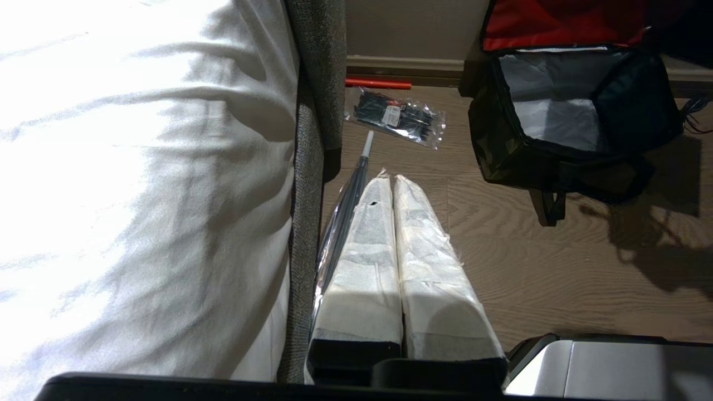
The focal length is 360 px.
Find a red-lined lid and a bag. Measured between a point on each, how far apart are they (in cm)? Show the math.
Red-lined lid: pixel (526, 23), depth ≈ 64.7 cm
Bag: pixel (572, 110), depth ≈ 74.0 cm
Difference across the image ≈ 19.8 cm
Depth difference = 74.0 - 64.7 = 9.3 cm
Distance = √(difference across the image² + depth difference²) = √(19.8² + 9.3²) = 21.9 cm
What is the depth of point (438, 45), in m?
0.769
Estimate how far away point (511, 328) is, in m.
0.684
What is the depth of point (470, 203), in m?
0.768
